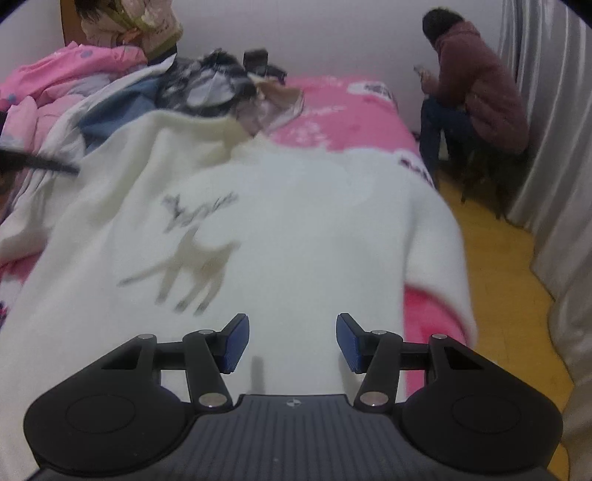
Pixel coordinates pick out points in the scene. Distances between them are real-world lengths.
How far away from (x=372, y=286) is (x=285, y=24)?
1.792 meters

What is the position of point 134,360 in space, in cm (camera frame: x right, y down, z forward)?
(-5.1, 3.5, 7.3)

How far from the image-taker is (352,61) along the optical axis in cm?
137.9

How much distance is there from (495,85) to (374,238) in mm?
1080

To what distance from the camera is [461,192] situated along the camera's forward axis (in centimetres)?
123.6

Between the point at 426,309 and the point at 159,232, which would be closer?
the point at 426,309

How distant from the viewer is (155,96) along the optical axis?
35.5 cm

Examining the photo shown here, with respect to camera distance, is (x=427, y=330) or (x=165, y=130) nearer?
(x=427, y=330)

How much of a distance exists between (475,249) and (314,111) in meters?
0.848

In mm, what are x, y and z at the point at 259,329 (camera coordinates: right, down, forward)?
(-25, 55, 192)

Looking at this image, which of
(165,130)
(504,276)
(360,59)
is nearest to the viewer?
(165,130)

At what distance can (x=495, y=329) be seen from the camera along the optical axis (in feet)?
2.290

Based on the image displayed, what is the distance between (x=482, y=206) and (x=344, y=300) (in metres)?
1.355

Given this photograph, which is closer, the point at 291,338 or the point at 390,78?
the point at 291,338

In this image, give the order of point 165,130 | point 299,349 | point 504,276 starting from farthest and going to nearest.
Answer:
point 504,276
point 165,130
point 299,349

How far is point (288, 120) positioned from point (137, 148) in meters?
0.313

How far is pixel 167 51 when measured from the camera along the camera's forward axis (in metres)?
1.131

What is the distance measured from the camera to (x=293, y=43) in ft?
4.461

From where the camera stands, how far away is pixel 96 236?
0.857 feet

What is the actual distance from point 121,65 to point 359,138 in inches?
41.83

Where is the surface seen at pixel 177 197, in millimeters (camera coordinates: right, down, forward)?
(-145, -69, 315)

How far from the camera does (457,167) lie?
4.287 feet

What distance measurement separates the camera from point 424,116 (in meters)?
1.110
